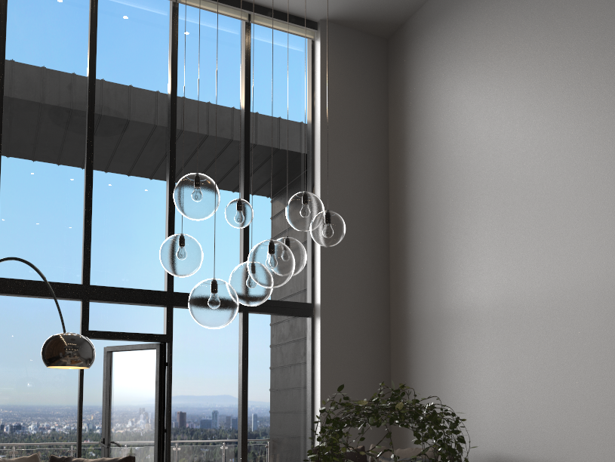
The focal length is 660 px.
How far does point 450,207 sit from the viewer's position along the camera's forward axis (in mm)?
7258

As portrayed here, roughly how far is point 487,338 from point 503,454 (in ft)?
3.74

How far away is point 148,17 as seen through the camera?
7942mm

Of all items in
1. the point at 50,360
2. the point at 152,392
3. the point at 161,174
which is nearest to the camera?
the point at 50,360

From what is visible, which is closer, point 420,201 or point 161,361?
point 161,361

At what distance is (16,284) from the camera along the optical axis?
21.3 ft

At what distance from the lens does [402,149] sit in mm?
8311

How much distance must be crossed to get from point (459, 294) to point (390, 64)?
3.39 m

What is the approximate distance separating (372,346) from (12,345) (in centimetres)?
394

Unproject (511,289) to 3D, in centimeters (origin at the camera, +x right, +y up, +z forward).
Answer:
(192, -54, 617)

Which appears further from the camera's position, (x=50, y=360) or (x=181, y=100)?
(x=181, y=100)

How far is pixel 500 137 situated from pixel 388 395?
10.4 feet

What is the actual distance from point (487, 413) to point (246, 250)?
3.21 meters

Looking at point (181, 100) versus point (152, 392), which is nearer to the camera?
point (152, 392)

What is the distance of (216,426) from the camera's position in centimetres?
705

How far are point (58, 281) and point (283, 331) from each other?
2.50 meters

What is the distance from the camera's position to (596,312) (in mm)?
5245

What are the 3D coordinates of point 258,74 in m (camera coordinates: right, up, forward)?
(-0.58, 1.81, 8.37)

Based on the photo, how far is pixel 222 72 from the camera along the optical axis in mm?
8173

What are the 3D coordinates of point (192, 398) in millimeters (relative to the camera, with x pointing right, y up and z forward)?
(-1255, -1809, 7022)

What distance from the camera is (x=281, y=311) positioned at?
762 centimetres

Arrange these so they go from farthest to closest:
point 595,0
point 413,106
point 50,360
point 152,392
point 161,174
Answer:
point 413,106 → point 161,174 → point 152,392 → point 595,0 → point 50,360

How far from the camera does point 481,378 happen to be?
20.8 feet
